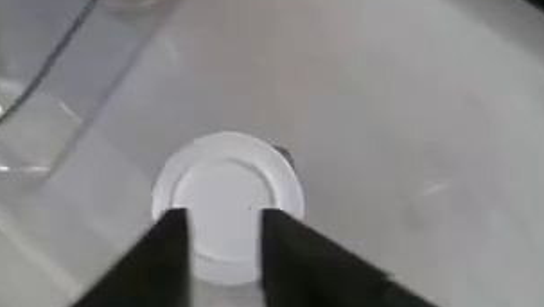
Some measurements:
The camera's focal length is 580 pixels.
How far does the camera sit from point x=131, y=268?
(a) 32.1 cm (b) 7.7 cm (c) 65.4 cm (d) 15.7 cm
b

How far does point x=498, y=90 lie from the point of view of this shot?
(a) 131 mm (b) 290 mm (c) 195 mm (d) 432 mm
b

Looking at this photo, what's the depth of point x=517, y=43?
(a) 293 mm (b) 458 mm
a

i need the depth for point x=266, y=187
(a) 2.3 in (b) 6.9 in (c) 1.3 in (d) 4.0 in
b

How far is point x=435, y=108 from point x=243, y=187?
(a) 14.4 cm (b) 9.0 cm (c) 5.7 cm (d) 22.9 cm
a

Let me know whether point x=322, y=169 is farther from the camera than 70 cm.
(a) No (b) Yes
a

